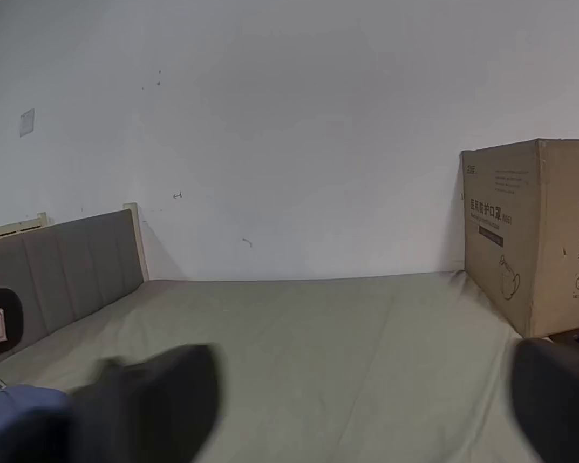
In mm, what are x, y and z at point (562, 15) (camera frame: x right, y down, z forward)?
(1215, -1023, 774)

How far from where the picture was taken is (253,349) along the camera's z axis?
2.550ft

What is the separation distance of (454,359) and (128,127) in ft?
5.49

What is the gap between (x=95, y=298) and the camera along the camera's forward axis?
112.6 centimetres

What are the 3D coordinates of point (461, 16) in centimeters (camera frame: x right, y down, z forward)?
(68.6, -92.4, 94.5)

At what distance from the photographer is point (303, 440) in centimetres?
45.4

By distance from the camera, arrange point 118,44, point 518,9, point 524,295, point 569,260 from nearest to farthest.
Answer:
point 569,260, point 524,295, point 518,9, point 118,44

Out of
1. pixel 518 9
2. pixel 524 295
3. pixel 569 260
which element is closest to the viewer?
pixel 569 260

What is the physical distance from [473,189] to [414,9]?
32.15 inches

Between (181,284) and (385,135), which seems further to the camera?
(181,284)

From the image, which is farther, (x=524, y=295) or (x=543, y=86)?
(x=543, y=86)

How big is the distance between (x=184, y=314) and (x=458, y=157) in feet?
3.93

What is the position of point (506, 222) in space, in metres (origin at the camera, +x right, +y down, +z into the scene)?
(0.594, -0.016, 0.699)

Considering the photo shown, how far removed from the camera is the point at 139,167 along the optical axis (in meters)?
1.43

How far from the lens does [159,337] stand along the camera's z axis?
0.87 m

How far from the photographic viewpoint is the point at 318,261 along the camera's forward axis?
4.255 ft

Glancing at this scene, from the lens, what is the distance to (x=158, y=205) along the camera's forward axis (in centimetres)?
143.9

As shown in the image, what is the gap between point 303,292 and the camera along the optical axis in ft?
3.76

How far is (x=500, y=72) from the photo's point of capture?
951 millimetres

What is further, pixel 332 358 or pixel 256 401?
pixel 332 358

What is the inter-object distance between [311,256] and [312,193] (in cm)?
26.6

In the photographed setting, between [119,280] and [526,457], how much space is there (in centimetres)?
150.2

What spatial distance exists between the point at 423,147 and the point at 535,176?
62.8 cm
